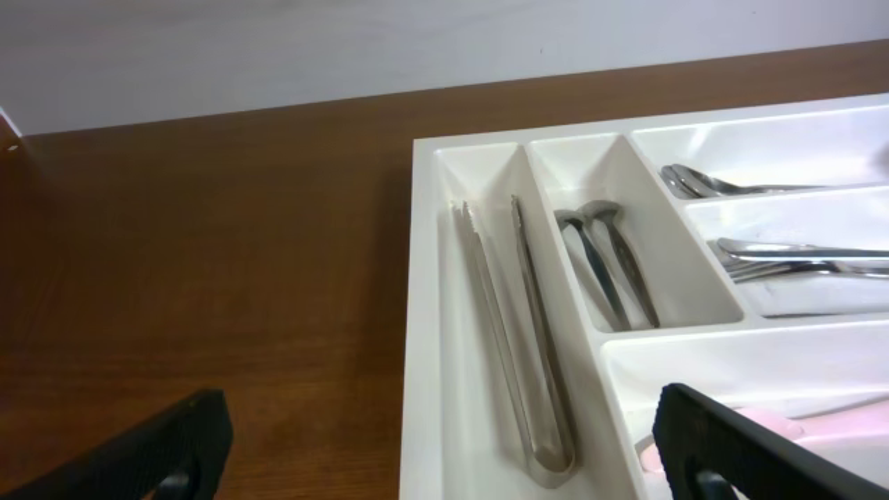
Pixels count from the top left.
For alignment with the thin metal utensil at pixel (600, 210), the direction of travel is right.
Depth-wise, along the approach, the thin metal utensil at pixel (600, 210) lies in front of the fingers by 263 mm.
